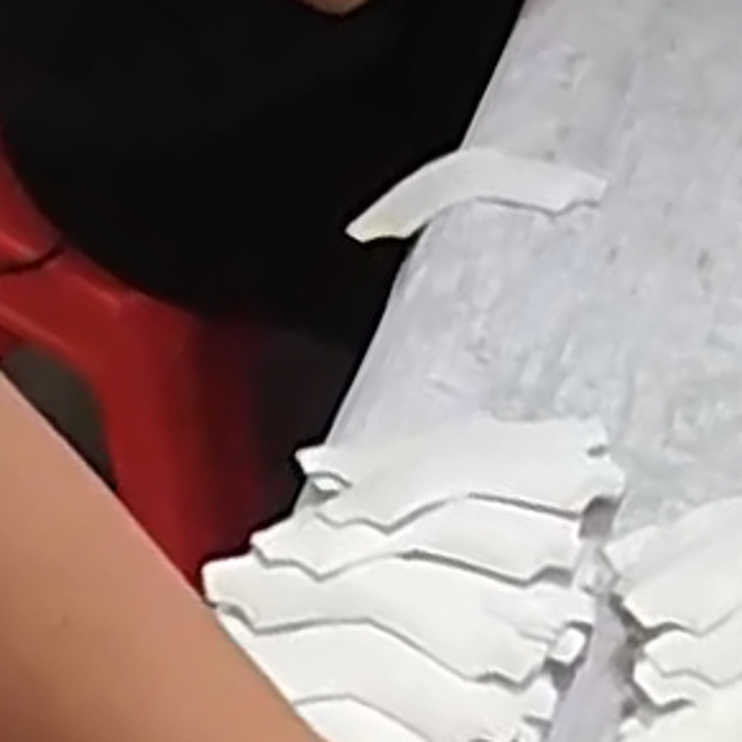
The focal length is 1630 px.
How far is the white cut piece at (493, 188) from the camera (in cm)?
75.6
